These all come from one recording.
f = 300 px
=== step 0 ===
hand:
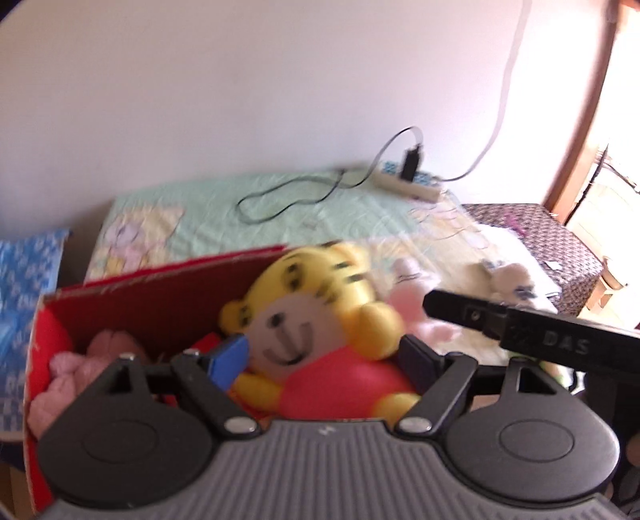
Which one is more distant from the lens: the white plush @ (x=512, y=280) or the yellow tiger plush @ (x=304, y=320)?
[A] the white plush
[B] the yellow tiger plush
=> A
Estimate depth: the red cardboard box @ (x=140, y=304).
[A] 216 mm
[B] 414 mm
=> A
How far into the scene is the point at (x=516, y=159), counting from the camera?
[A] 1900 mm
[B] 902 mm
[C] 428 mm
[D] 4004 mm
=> B
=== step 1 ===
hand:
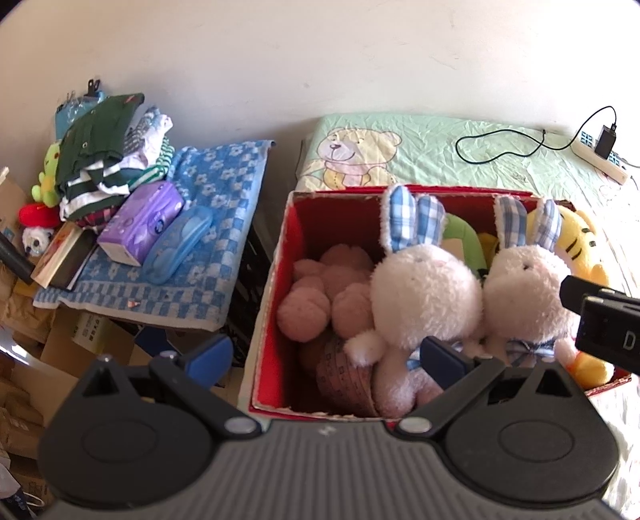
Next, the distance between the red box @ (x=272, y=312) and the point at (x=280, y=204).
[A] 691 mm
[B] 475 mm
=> A
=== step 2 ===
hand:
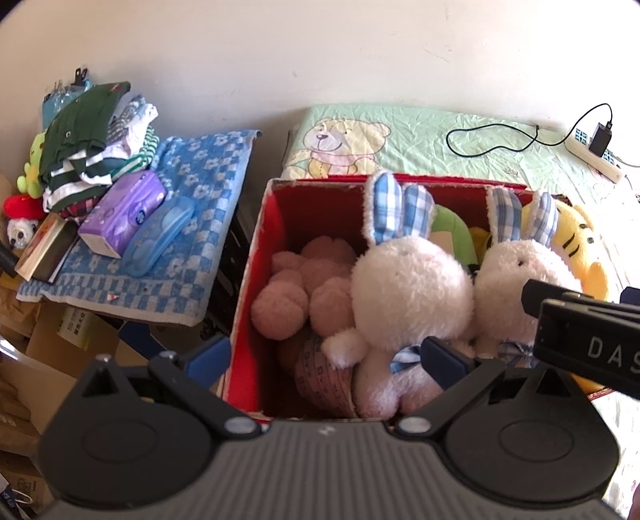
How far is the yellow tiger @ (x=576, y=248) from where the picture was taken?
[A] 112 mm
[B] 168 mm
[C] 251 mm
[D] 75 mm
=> B
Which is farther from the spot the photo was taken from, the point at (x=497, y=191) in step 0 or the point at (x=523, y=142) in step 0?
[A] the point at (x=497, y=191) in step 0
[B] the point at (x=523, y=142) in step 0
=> A
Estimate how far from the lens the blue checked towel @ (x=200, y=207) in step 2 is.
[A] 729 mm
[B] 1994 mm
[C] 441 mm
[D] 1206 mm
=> C
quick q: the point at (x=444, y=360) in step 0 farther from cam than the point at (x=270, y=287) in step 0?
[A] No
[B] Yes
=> A
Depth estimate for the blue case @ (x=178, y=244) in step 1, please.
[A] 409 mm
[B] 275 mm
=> A
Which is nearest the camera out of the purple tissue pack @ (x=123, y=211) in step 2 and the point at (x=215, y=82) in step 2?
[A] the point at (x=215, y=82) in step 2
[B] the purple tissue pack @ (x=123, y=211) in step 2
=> B
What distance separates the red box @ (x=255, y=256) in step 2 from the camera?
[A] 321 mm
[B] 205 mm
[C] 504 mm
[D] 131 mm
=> B
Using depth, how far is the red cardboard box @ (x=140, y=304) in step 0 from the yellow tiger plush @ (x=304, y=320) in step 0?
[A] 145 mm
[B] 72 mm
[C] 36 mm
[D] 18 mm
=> A
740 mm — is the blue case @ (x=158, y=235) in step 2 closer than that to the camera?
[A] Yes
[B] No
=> A
